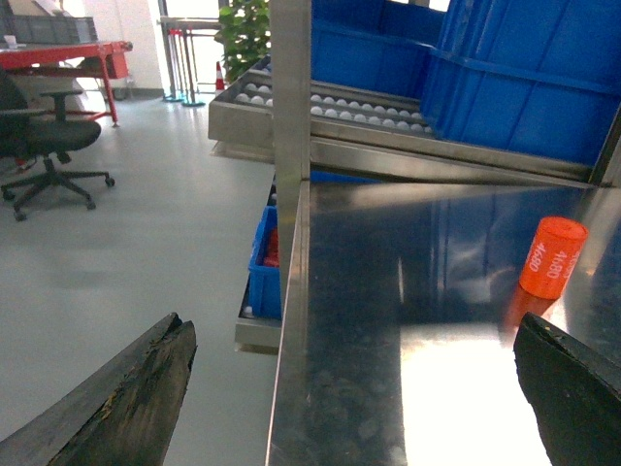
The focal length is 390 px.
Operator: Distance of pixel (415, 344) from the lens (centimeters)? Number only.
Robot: 38.0
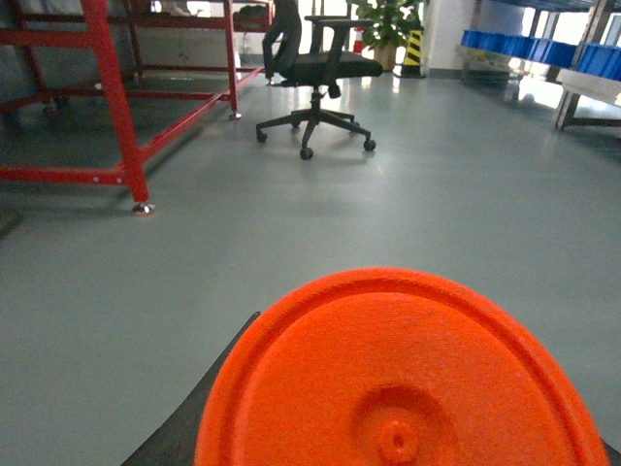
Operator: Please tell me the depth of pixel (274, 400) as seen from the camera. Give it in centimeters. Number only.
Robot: 7.8
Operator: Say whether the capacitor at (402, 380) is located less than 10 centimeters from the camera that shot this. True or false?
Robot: True.
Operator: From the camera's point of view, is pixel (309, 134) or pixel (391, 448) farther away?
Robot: pixel (309, 134)
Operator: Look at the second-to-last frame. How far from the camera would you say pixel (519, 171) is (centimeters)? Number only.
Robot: 78.9
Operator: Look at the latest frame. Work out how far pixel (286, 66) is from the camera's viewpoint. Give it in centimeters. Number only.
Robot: 180.0
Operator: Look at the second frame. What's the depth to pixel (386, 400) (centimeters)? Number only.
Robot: 7.8
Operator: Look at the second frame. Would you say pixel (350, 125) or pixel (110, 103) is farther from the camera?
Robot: pixel (350, 125)
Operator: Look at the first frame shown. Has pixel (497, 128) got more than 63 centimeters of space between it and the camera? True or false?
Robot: True.
